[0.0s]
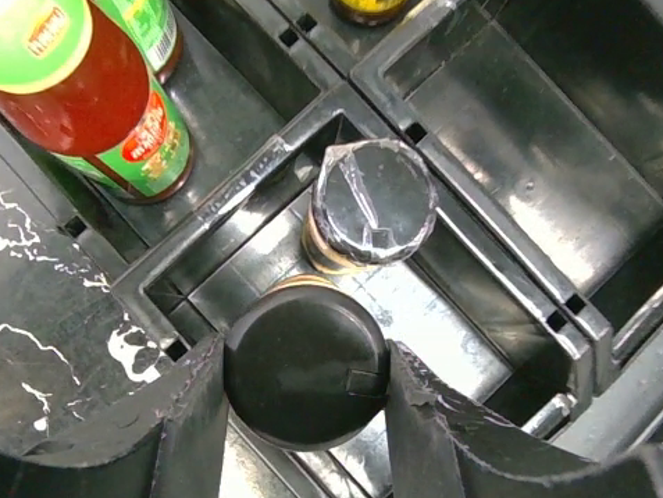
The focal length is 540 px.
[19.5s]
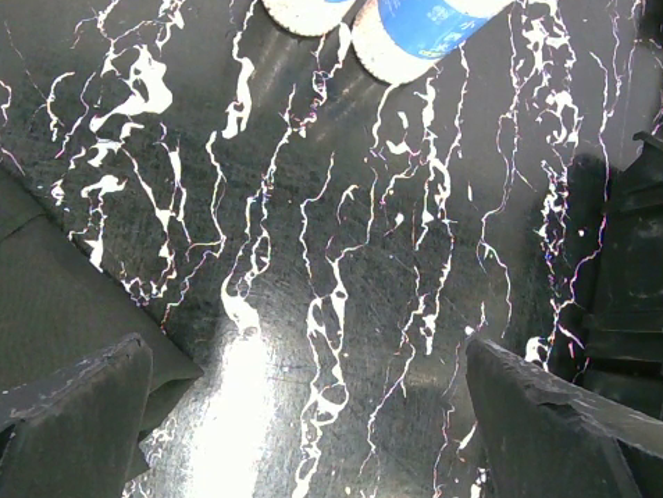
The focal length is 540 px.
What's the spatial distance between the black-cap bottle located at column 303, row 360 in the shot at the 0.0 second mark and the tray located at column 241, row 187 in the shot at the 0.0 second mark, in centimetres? Taking depth into account, the black-cap bottle located at column 303, row 360 in the shot at the 0.0 second mark and the tray located at column 241, row 187 in the shot at the 0.0 second mark are 9.5 cm apart.
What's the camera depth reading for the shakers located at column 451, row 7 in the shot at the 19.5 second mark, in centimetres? Seen from the camera, the shakers located at column 451, row 7 in the shot at the 19.5 second mark lies at a depth of 28.5 cm.
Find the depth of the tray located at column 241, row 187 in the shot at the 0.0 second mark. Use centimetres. The tray located at column 241, row 187 in the shot at the 0.0 second mark appears at a camera distance of 20.3 cm.
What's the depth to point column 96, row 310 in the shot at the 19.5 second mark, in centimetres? Point column 96, row 310 in the shot at the 19.5 second mark is at a depth of 26.1 cm.
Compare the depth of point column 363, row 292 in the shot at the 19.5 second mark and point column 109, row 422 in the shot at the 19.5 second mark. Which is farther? When point column 363, row 292 in the shot at the 19.5 second mark and point column 109, row 422 in the shot at the 19.5 second mark are compared by camera distance, the farther is point column 363, row 292 in the shot at the 19.5 second mark.
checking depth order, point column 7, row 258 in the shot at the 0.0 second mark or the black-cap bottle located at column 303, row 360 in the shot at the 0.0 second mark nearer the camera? Point column 7, row 258 in the shot at the 0.0 second mark and the black-cap bottle located at column 303, row 360 in the shot at the 0.0 second mark differ in depth, and the closer of them is the black-cap bottle located at column 303, row 360 in the shot at the 0.0 second mark.
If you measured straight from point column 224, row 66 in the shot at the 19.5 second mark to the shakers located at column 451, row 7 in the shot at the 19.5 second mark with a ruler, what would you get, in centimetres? Measured in 3D, the distance from point column 224, row 66 in the shot at the 19.5 second mark to the shakers located at column 451, row 7 in the shot at the 19.5 second mark is 13.5 cm.
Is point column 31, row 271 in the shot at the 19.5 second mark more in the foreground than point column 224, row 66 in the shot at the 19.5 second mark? yes
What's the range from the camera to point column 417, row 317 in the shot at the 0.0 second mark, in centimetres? Seen from the camera, point column 417, row 317 in the shot at the 0.0 second mark lies at a depth of 27.9 cm.
